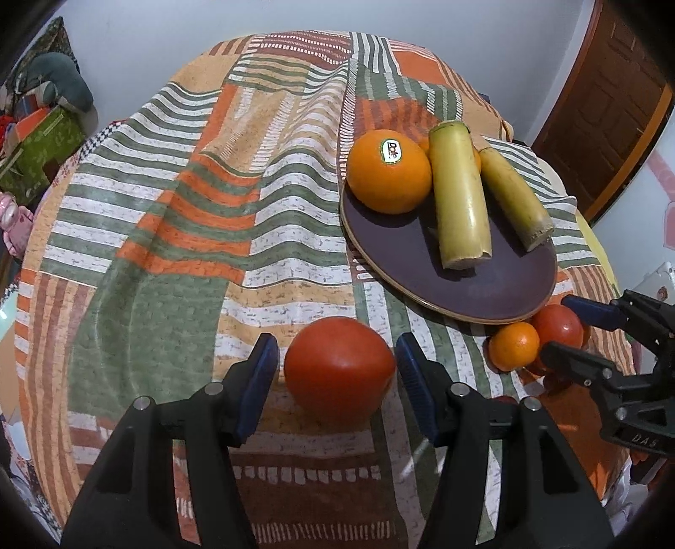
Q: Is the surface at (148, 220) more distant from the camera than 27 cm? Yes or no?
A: no
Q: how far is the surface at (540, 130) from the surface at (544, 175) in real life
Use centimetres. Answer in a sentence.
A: Measured point to point, the surface at (544, 175) and the surface at (540, 130) are 197.1 cm apart.
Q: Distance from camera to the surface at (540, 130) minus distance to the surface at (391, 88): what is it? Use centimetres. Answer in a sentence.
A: The depth gap between the surface at (391, 88) and the farther surface at (540, 130) is 105.4 cm.
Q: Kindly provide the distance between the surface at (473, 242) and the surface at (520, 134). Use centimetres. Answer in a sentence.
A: From the surface at (473, 242) to the surface at (520, 134) it is 229.5 cm.
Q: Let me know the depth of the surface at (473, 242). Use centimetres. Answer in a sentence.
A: The camera depth at the surface at (473, 242) is 14.3 cm.
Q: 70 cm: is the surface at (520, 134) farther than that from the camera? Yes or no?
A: yes
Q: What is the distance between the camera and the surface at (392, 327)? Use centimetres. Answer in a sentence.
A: In this image, the depth of the surface at (392, 327) is roughly 14.3 cm.
